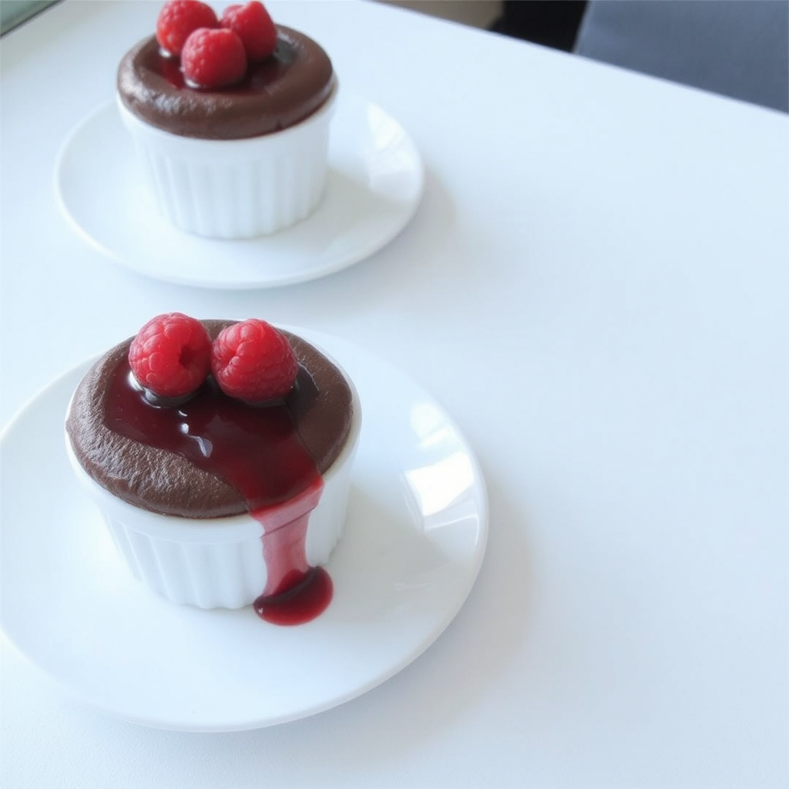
### Which is farther away in this picture, pixel [761, 213] or the white fluted ramekin at [217, 539]?
pixel [761, 213]

### How far into the scene is the white ceramic plate at [257, 262], counting from the camera, in mm?
560

### Guess how far the raspberry at [170, 355] is from the lens. Measure in mm.
422

